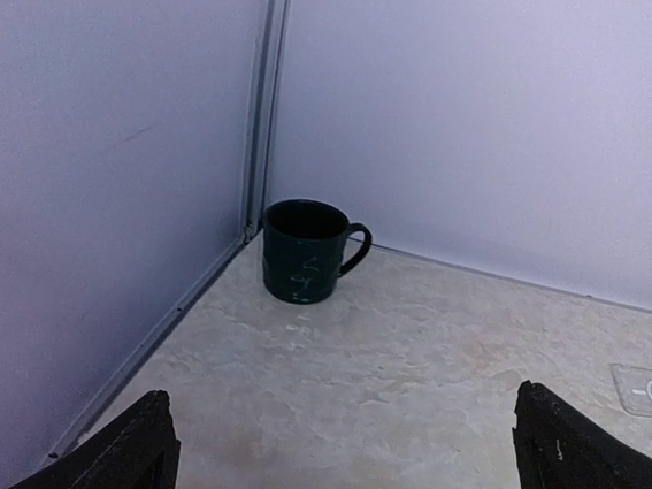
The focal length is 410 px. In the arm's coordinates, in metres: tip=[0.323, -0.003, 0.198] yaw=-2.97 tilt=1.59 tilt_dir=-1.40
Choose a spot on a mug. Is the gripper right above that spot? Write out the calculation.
Mug: at (306, 219)
Going straight down, the gripper lands: below the picture
Error right in the picture: about -0.017 m
Error up in the picture: about 0.344 m
Picture right, in the arm's axes = (cos(yaw), sin(yaw)) = (cos(-2.97), sin(-2.97)) = (-0.985, -0.171)
Picture up, in the arm's axes = (-sin(yaw), cos(yaw)) = (0.171, -0.985)
Move = error right * picture right + error up * picture up = -0.017 * (-0.985, -0.171) + 0.344 * (0.171, -0.985) = (0.076, -0.336) m
New position = tip + move = (0.323, -0.003) + (0.076, -0.336) = (0.399, -0.339) m
Length of the move = sqrt(0.076^2 + (-0.336)^2) = 0.344 m
Lined up (within 0.02 m)? 0.344 >= 0.02, so no
